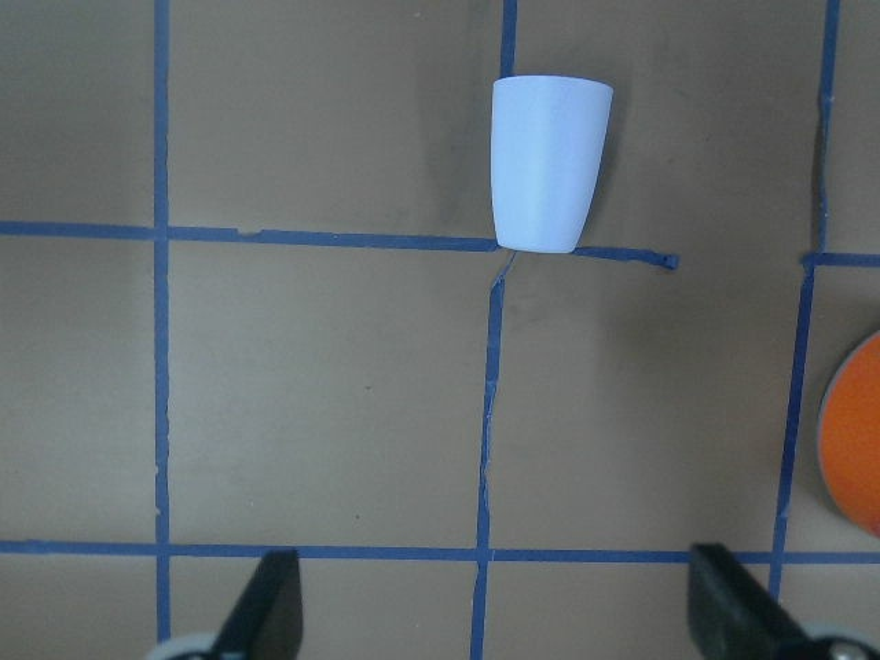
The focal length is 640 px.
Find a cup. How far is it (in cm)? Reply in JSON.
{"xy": [547, 117], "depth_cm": 38.9}
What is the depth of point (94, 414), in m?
0.469
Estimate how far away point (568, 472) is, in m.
0.490
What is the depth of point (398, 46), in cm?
44.8
